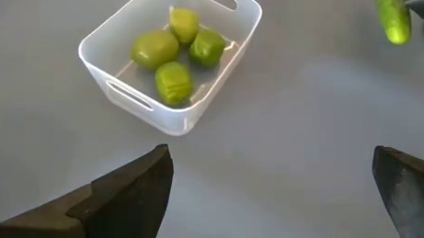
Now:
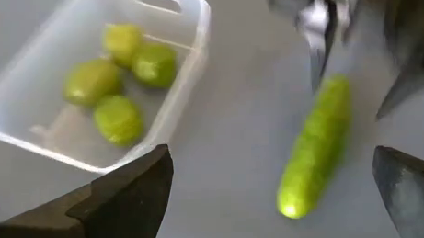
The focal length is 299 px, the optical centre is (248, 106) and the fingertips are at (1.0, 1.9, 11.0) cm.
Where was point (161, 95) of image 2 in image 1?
[205, 71]
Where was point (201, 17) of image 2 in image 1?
[252, 17]
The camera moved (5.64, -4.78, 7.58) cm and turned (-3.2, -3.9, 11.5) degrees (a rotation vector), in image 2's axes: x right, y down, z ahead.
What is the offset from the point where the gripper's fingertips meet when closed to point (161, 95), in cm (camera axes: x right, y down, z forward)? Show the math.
In image 1: (205, 71)
Lens distortion: small
Without the rotation = (205, 71) rotated by (3.2, 3.9, -11.5) degrees = (217, 62)
Disparity in x = 217 - 161 = 56 px
Pixels from centre = 217 - 248 = -31 px
Depth = (focal length * move right - pixels from centre * move ahead) / disparity = (299 * 5.64 - (-31) * 7.58) / 56 = (1686.36 - (-234.98)) / 56 = 1921.34 / 56 = 34.3 cm
Right of the camera = (x - centre x) * depth / focal length = (161 - 248) * 34.3 / 299 = -10.0 cm
Down from the camera = (y - centre y) * depth / focal length = (95 - 106) * 34.3 / 299 = -1.3 cm
From the fingertips = (right, down, depth) - fingertips = (-10.0, -1.3, 34.3) - (1.0, 1.9, 11.0) = (-11.0, -3.2, 23.3) cm
Would closing now pinch that exact spot? no
